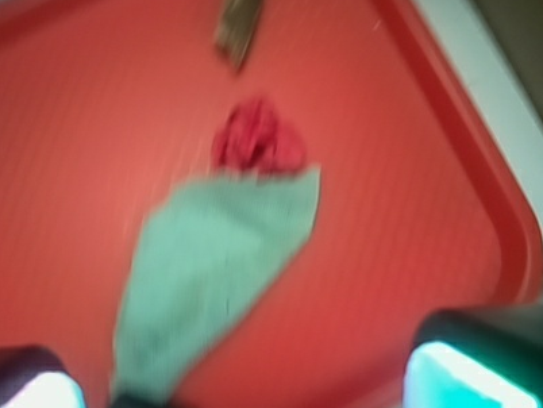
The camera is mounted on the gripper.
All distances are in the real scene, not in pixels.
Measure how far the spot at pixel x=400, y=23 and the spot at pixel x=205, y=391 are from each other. Taking depth into account, the spot at pixel x=400, y=23 and the spot at pixel x=205, y=391 are 24.3 centimeters apart.
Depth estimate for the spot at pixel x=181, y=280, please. The distance between the lens and the spot at pixel x=181, y=280 is 24.7 centimeters.
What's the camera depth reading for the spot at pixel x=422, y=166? The camera sees the spot at pixel x=422, y=166 at a depth of 27.2 centimeters.
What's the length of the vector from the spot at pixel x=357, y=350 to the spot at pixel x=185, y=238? distance from the spot at pixel x=357, y=350 to the spot at pixel x=185, y=238 is roughly 11.7 centimeters
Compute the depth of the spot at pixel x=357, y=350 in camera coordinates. Seen from the camera, the spot at pixel x=357, y=350 lies at a depth of 25.4 centimeters.
